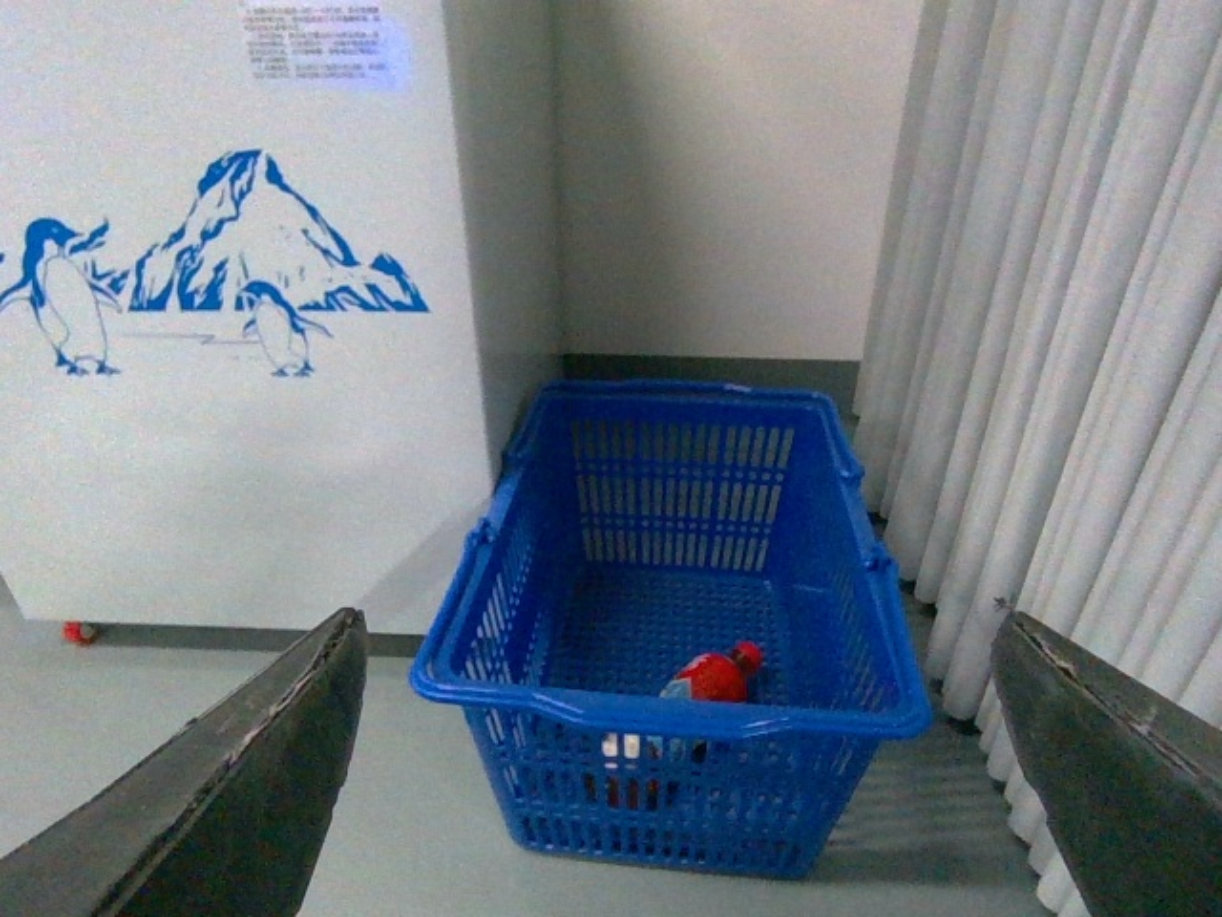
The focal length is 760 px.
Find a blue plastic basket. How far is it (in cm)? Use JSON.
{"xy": [680, 480], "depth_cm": 91.5}
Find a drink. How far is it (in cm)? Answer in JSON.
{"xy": [711, 675], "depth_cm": 75.4}
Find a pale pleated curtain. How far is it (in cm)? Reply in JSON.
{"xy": [1070, 344], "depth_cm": 55.6}
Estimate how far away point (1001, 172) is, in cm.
66.7
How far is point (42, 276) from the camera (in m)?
0.593
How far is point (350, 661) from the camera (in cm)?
9.4
